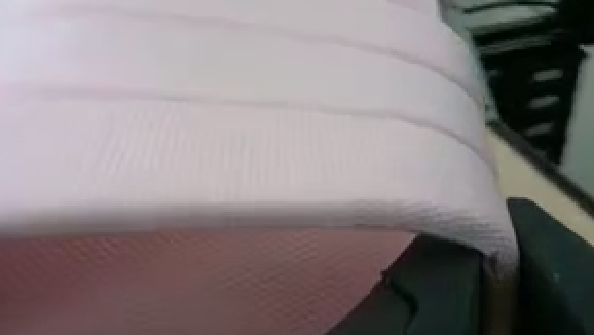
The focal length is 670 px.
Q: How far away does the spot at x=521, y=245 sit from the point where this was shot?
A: 0.085 m
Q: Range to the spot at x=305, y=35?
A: 0.107 m
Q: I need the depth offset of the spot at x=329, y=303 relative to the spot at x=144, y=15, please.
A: 0.028 m
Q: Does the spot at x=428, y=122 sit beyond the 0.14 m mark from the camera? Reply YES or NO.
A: NO
